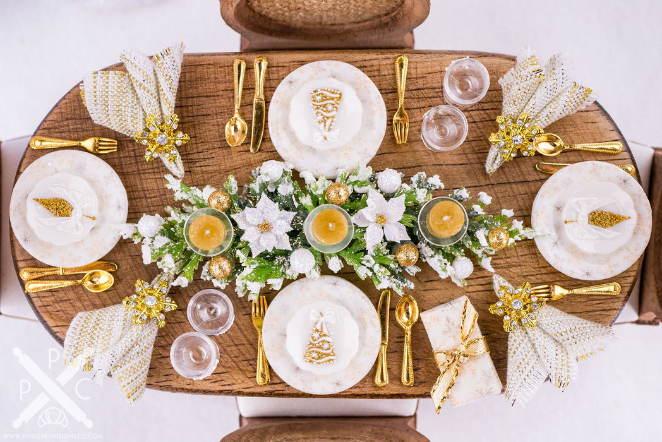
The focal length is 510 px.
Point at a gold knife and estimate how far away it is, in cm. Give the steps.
Pixel: (561, 165)
Endpoints: (535, 167), (636, 169)
Size in pixels = √((636 - 535)² + (169 - 167)²) = 101 px
Actual size ≈ 2.2 cm
Depth = focal length · actual size / size in pixels = 510 · 2.2 / 101 = 11.1 cm
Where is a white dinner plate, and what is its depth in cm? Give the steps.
Pixel: (311, 295)
Endpoints: (283, 289), (360, 379)
Size in pixels = √((360 - 283)² + (379 - 289)²) = 118 px
Actual size ≈ 2.6 cm
Depth = focal length · actual size / size in pixels = 510 · 2.6 / 118 = 11.2 cm
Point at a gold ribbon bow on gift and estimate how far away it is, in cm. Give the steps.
Pixel: (456, 358)
Endpoints: (435, 410), (477, 314)
Size in pixels = √((477 - 435)² + (410 - 314)²) = 105 px
Actual size ≈ 2.3 cm
Depth = focal length · actual size / size in pixels = 510 · 2.3 / 105 = 11.2 cm
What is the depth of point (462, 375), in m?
0.110
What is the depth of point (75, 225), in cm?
11.0
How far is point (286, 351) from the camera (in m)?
0.110
